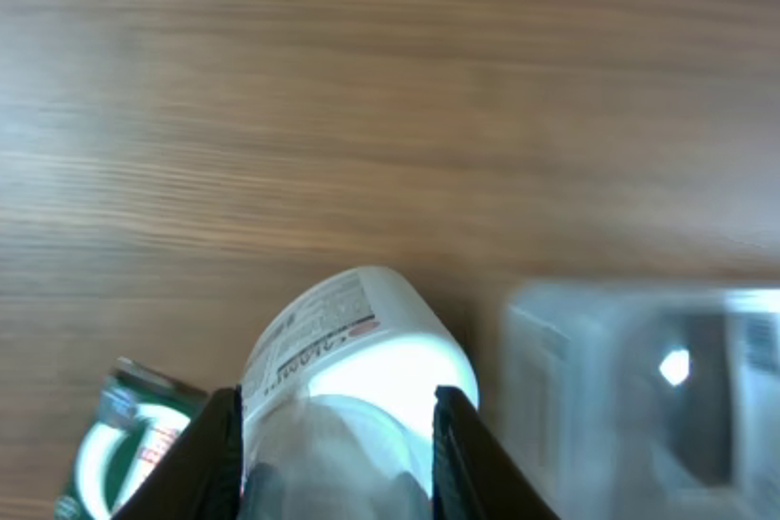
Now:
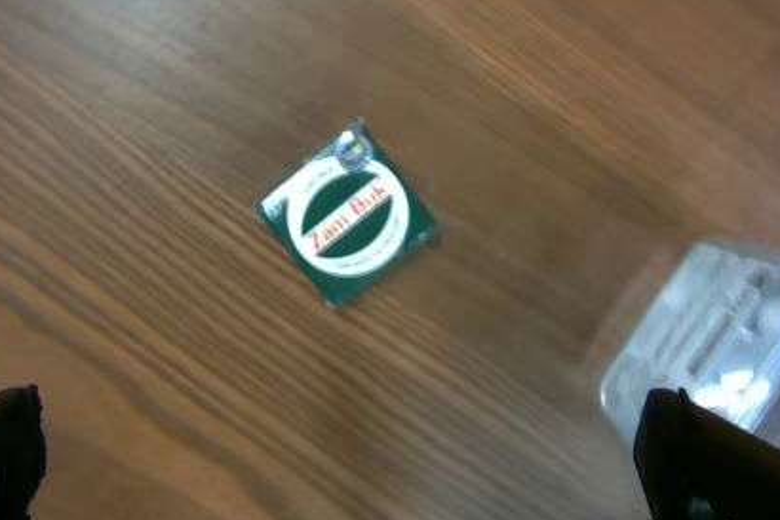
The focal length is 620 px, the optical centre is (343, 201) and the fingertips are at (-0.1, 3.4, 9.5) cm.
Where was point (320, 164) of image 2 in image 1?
[97, 436]
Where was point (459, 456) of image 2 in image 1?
out of view
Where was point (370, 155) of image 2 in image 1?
[137, 401]
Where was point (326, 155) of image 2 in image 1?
[98, 423]
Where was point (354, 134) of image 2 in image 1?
[112, 388]
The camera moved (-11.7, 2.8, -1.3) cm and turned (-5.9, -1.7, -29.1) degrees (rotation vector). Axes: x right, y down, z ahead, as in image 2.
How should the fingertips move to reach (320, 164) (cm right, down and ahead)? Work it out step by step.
In image 1: (97, 436)
Lens distortion: small
With the camera's turn undone = (97, 436) rotated by (5.9, 1.7, 29.1) degrees = (58, 228)
Parallax in x = 58 - 320 = -262 px
Pixels from centre = 58 - 343 = -285 px
Depth = (focal length × move right - pixels from centre × move ahead) / parallax = (620 × (-11.7) - (-285) × (-1.3)) / (-262) = (-7254 - 370.5) / (-262) = -7624.5 / (-262) = 29.1 cm
Right of the camera = (x - centre x) × depth / focal length = (320 - 343) × 29.1 / 620 = -1.1 cm
Down from the camera = (y - centre y) × depth / focal length = (164 - 201) × 29.1 / 620 = -1.7 cm
From the fingertips = (right, down, depth) - fingertips = (-1.1, -1.7, 29.1) - (-0.1, 3.4, 9.5) = (-1.0, -5.1, 19.6) cm
Is that point where the fingertips would close? no
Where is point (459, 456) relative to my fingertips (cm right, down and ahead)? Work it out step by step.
In image 1: out of view, so can't triangulate
Depth ≈ 33.2 cm
Right of the camera = (x - centre x) × depth / focal length = (459 - 343) × 33.2 / 620 = 6.2 cm
Down from the camera = (y - centre y) × depth / focal length = (456 - 201) × 33.2 / 620 = 13.7 cm
From the fingertips = (right, down, depth) - fingertips = (6.2, 13.7, 33.2) - (-0.1, 3.4, 9.5) = (6.3, 10.3, 23.7) cm
Is that point where the fingertips would close? no
